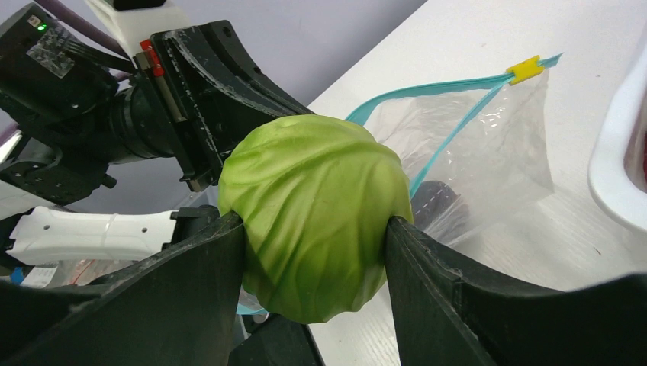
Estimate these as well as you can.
Between the surface at 381,302 and the surface at 156,350, which is further from where the shot was taken?

Looks like the surface at 381,302.

Estimate how far from the lens the surface at 510,185 is. I need it in mm.

The depth is 382 mm.

Which one is deeper in the image, the surface at 91,165 or the surface at 317,158?

I think the surface at 91,165.

Check if the surface at 191,292 is closer to camera than the surface at 517,38.

Yes

Give me the direct distance from the surface at 510,185 to the surface at 191,292. I need it in mm.

Around 393 mm.

